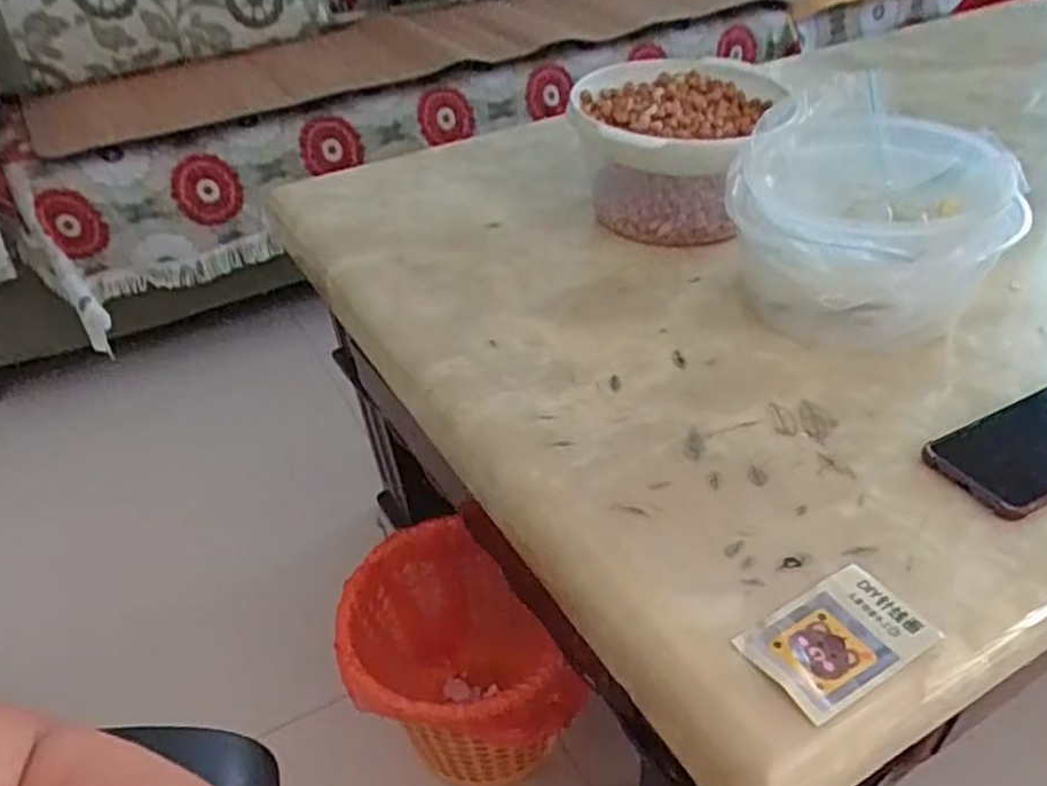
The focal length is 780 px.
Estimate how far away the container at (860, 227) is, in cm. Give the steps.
Edge pixels: (727, 209), (1032, 211)
Physical size ≈ 25.9 cm
Size in pixels = sqrt((1032 - 727)^2 + (211 - 209)^2) = 305 px
Distance from the camera = focal length * physical size / size in pixels = 780 * 25.9 / 305 = 66.2 cm
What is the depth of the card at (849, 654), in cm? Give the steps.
Edge pixels: (778, 686), (900, 598)
Physical size ≈ 8.4 cm
Size in pixels = sqrt((900 - 778)^2 + (686 - 598)^2) = 150 px
Distance from the camera = focal length * physical size / size in pixels = 780 * 8.4 / 150 = 43.7 cm
